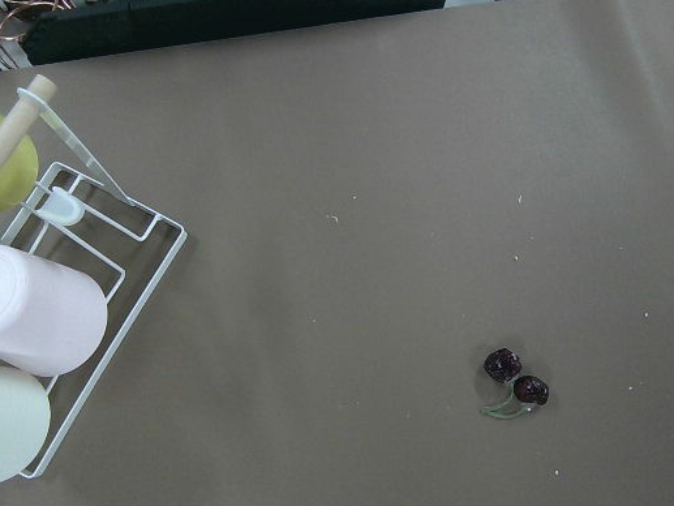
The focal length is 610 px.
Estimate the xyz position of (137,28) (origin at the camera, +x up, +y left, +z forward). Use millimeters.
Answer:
(200, 177, 545)

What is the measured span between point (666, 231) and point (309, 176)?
317 mm

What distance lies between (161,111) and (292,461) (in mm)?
327

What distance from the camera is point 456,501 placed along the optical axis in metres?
0.467

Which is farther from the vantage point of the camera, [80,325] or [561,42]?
[561,42]

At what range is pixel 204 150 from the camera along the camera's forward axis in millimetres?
542

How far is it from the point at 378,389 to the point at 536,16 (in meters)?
0.387

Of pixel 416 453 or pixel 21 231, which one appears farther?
pixel 21 231

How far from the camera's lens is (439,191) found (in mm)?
540

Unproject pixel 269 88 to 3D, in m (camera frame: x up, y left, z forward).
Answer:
(0.151, 0.062, 0.562)

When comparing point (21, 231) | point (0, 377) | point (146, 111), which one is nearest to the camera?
point (0, 377)

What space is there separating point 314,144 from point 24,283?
0.936 feet

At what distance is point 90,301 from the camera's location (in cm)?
39.7

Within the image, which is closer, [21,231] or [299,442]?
[299,442]

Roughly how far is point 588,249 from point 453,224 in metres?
0.119

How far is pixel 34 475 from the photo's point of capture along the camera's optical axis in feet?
1.490

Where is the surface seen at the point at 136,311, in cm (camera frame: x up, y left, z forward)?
(-4.8, 16.5, 49.6)

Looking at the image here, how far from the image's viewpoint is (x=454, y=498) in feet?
1.535

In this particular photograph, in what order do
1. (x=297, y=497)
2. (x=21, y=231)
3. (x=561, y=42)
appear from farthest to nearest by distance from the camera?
(x=561, y=42)
(x=21, y=231)
(x=297, y=497)

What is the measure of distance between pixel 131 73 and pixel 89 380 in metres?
0.279

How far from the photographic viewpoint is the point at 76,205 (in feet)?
1.165

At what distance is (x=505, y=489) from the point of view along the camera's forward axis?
0.471 meters

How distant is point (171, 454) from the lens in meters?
0.469
